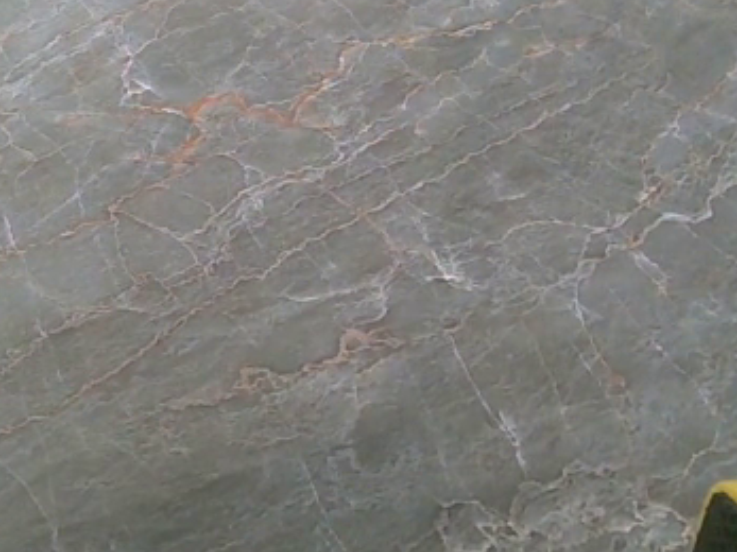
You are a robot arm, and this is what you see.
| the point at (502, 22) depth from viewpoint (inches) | 9.7 |
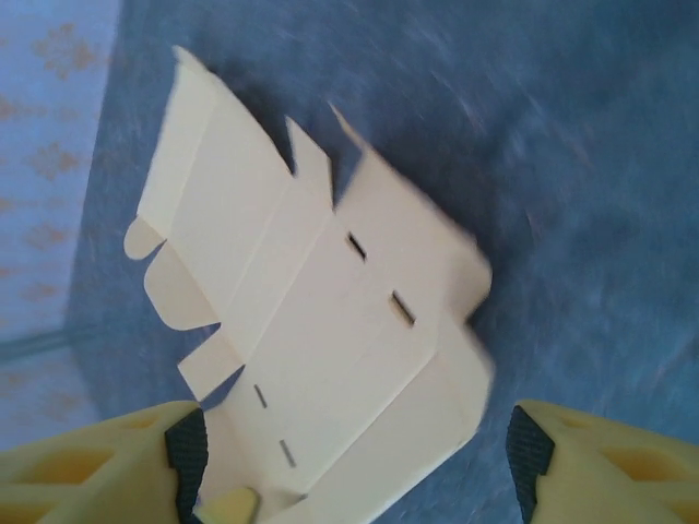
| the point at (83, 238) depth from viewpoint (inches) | 22.9 |
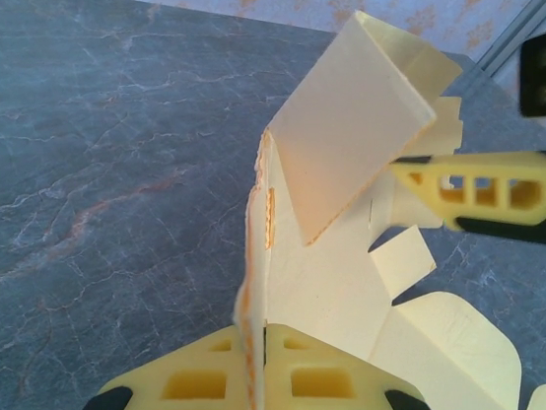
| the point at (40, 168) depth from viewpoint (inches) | 9.1 |
